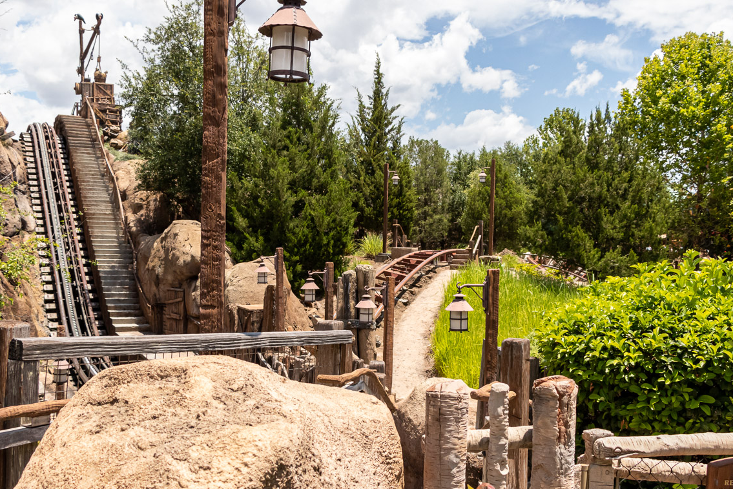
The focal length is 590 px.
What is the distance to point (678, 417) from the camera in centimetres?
534

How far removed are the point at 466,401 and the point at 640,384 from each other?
3490mm

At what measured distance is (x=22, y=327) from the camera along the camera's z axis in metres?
2.80

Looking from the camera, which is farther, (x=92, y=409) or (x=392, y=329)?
(x=392, y=329)

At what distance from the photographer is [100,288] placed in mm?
17224

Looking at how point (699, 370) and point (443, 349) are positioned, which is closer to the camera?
point (699, 370)

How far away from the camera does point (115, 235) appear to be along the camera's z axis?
18.8 metres

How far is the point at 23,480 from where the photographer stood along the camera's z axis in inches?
79.3

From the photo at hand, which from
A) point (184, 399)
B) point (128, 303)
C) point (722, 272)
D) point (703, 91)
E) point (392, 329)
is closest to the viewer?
point (184, 399)

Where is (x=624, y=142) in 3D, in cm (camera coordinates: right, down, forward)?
(770, -303, 1801)

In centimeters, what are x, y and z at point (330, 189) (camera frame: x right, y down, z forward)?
(-115, -172, 1884)

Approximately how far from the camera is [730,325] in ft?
18.2

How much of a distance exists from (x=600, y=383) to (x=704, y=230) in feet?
76.8

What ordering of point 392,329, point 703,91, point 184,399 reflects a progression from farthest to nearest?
point 703,91 → point 392,329 → point 184,399

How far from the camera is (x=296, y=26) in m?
4.92

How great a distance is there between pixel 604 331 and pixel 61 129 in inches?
933

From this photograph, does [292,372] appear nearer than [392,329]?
Yes

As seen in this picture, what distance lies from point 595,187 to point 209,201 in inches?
588

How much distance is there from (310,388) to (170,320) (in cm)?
1387

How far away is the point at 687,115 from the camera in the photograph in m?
28.2

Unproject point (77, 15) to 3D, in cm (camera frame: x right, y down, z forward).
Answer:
(-1468, -1156, 3037)

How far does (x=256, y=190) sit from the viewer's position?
1812cm

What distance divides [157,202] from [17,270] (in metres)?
11.7
